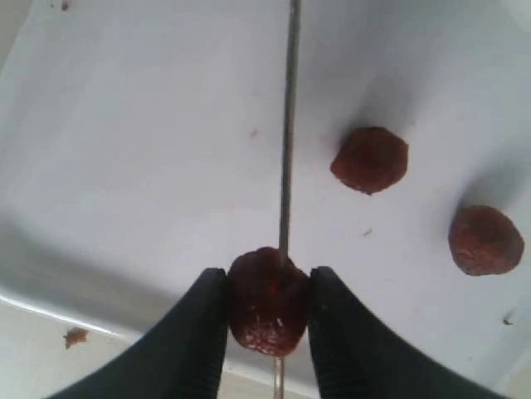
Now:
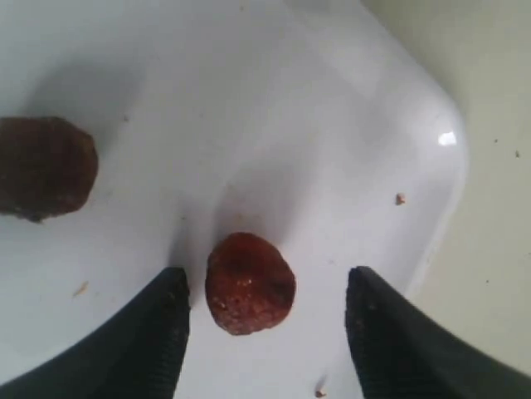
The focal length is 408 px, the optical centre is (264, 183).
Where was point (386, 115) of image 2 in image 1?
out of view
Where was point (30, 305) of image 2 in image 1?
[340, 239]
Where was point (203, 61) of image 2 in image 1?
[472, 78]
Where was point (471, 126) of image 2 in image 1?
out of view
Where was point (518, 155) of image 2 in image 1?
out of view
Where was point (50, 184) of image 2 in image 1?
[385, 175]
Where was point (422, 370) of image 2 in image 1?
on the gripper
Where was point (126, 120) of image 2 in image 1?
[413, 123]
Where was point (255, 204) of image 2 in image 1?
[488, 183]
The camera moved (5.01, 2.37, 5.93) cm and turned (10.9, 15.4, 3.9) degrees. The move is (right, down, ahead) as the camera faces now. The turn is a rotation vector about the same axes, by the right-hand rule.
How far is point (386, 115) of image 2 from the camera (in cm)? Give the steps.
Match in image 1: out of view, so can't triangulate
Depth ≈ 15.7 cm
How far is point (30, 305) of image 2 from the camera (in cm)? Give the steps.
Match in image 1: (340, 239)
Lens distortion: small
Without the rotation = (340, 239) rotated by (-10.9, -15.4, -3.9) degrees = (237, 318)
Parallax in x = 237 − 30 = 207 px
Pixels from centre = 237 − 264 = -27 px
Depth = (focal length × move right − pixels from centre × move ahead) ÷ parallax = (408 × 5.01 − (-27) × 5.93) ÷ 207 = (2044.08 − (-160.11)) ÷ 207 = 2204.19 ÷ 207 = 10.6 cm
